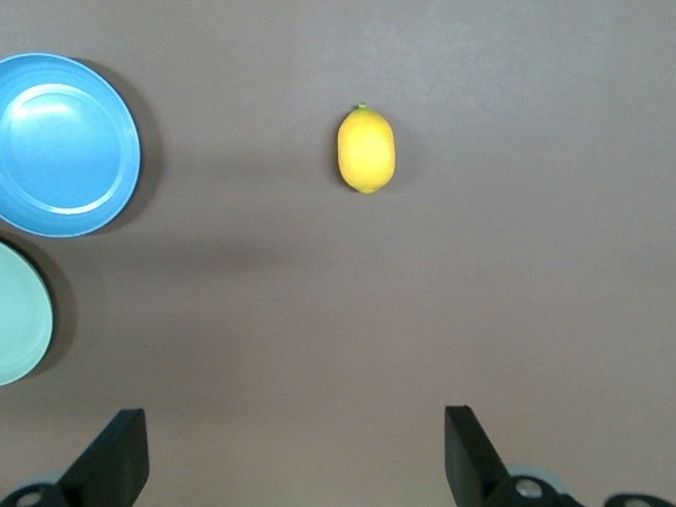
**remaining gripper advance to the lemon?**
about 35.3 cm

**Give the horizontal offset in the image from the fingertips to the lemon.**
5.0 cm to the right

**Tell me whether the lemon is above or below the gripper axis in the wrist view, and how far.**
11.2 cm up

